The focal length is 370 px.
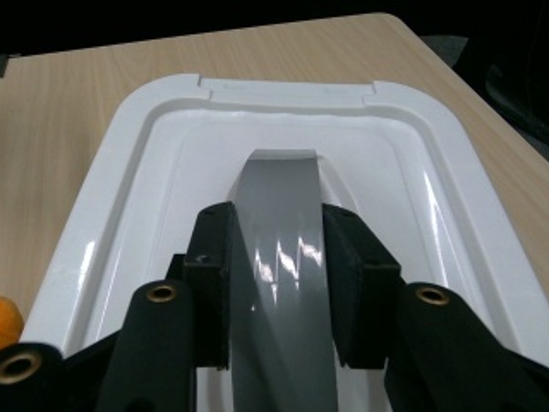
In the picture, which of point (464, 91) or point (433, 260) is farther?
point (464, 91)

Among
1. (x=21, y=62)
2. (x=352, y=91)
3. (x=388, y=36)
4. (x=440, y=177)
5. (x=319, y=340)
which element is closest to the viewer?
(x=319, y=340)

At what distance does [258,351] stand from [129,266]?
59 millimetres

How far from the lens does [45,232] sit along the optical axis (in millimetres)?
278

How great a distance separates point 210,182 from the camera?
0.507 ft

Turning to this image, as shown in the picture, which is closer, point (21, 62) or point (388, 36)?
point (21, 62)

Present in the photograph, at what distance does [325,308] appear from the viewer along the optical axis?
0.269 ft

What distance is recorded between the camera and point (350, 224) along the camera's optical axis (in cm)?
9.1

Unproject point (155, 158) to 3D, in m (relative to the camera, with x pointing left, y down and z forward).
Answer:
(0.054, -0.021, 0.165)

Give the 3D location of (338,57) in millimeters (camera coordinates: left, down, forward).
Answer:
(-77, -180, 461)

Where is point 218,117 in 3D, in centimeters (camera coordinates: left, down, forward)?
(2.8, -4.4, 18.5)

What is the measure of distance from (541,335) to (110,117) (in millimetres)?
371

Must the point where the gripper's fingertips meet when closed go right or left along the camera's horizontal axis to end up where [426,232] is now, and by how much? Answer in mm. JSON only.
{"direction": "right", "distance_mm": 59}

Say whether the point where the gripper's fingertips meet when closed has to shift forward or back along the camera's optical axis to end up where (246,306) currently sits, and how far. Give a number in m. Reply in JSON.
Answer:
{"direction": "back", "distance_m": 0.030}

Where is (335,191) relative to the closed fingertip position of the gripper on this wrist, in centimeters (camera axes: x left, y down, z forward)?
(-2.7, -1.5, 4.6)

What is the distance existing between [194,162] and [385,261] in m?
0.109

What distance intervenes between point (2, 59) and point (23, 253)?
0.923ft

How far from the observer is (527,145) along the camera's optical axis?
0.393m

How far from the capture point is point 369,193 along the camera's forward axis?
0.160m

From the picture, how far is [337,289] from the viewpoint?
0.276ft

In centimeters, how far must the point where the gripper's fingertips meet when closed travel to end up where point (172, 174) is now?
6.6

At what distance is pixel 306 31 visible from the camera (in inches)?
19.37

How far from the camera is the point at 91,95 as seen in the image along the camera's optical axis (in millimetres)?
381

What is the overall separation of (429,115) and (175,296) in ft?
0.540

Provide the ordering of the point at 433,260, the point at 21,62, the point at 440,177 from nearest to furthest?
the point at 433,260 < the point at 440,177 < the point at 21,62

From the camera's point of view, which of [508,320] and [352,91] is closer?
[508,320]
